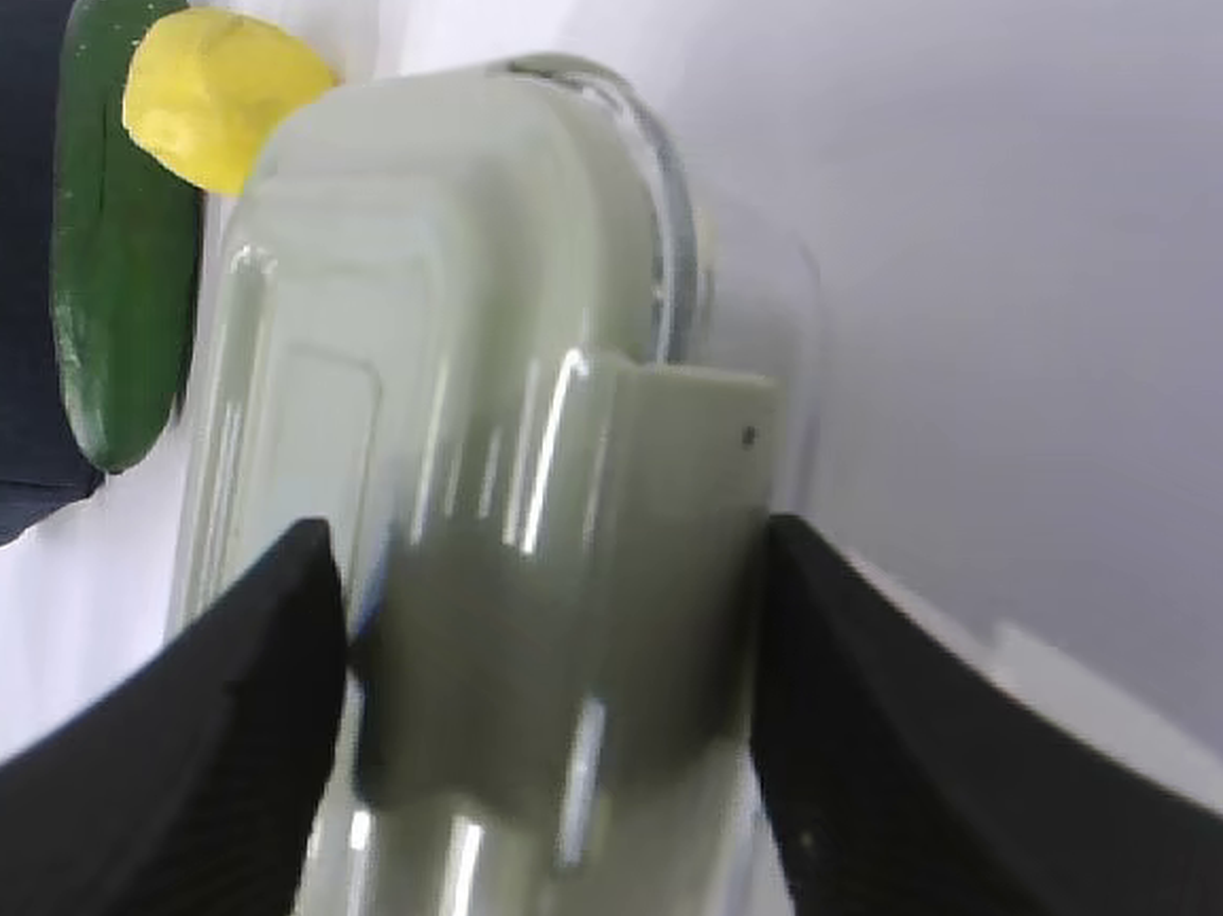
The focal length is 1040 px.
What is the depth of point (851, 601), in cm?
9.6
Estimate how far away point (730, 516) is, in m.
0.11
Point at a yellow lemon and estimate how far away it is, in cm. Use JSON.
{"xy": [217, 75], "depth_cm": 26.7}
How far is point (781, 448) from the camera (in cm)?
16.1
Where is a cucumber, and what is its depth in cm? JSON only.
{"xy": [128, 219], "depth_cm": 34.4}
